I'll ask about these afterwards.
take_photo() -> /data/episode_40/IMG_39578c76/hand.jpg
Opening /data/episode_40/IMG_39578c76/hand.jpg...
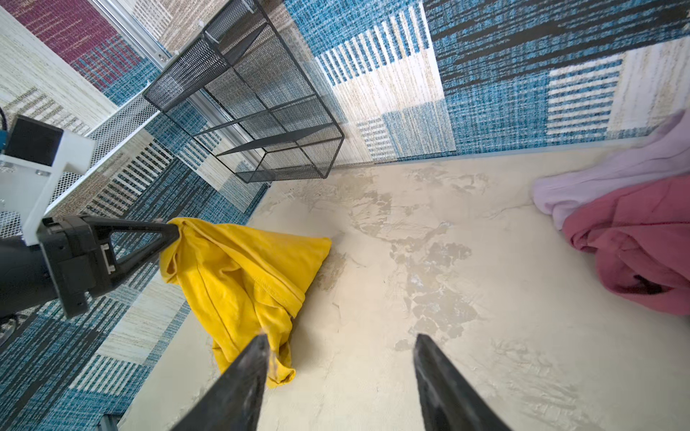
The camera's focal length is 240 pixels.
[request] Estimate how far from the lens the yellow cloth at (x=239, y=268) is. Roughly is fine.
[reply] about 34 cm
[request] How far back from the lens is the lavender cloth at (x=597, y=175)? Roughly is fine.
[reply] about 30 cm
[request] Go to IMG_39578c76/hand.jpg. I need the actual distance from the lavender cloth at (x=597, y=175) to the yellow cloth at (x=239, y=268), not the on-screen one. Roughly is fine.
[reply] about 48 cm
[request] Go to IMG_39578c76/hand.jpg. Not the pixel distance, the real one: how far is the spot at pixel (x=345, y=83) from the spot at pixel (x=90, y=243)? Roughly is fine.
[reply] about 45 cm
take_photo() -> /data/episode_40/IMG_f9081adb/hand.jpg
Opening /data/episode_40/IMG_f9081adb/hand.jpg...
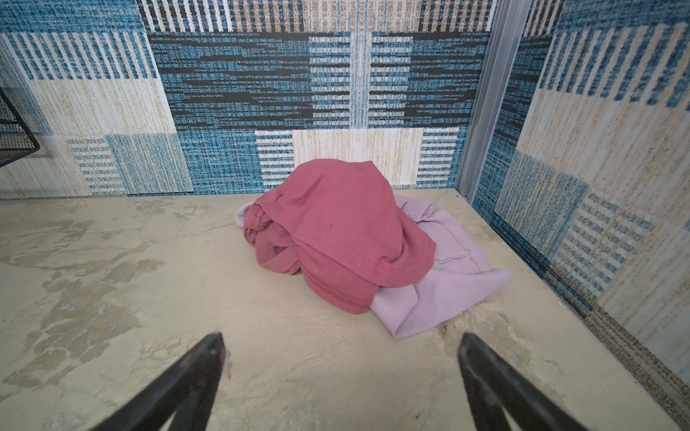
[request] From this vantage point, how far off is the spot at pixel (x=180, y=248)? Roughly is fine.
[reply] about 34 cm
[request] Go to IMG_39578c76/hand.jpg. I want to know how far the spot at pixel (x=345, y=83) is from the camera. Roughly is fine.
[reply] about 49 cm
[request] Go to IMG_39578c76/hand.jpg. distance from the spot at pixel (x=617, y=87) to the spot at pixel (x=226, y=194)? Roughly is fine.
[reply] about 89 cm
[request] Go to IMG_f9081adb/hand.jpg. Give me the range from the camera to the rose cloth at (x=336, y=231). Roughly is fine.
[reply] about 24 cm
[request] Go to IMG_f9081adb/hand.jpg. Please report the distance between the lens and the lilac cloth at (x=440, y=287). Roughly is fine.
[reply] about 26 cm
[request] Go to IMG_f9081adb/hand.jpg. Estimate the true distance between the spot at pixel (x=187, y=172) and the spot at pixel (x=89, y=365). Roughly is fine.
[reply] about 35 cm
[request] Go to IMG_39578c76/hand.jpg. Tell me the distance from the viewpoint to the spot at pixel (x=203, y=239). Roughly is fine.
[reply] about 30 cm
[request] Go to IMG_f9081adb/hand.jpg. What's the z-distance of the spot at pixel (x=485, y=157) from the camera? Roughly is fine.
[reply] about 47 cm
